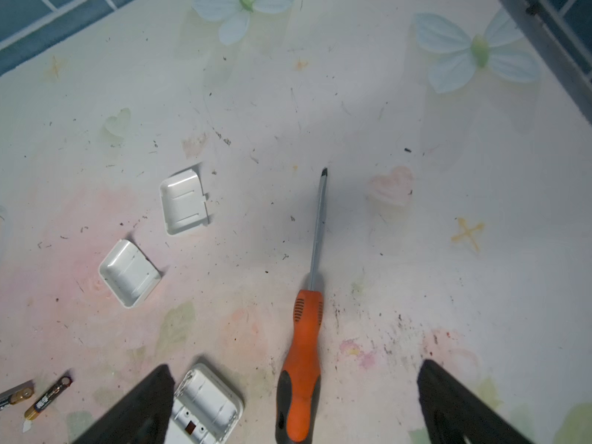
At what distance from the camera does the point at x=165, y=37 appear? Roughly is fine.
approximately 30cm

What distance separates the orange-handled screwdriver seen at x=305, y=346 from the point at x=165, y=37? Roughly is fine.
approximately 35cm

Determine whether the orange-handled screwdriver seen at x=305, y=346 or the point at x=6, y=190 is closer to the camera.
the orange-handled screwdriver seen at x=305, y=346

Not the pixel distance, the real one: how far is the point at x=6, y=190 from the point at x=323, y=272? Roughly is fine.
approximately 38cm

